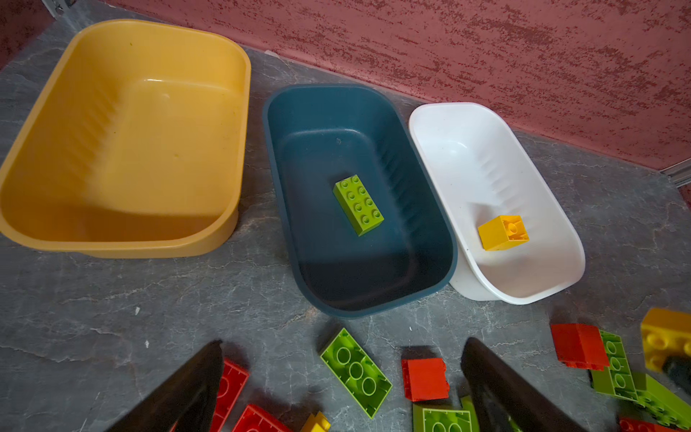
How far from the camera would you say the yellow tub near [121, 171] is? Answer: 25.8 cm.
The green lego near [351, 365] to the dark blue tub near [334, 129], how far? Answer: 26.9 cm.
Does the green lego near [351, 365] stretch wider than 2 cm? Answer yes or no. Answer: Yes.
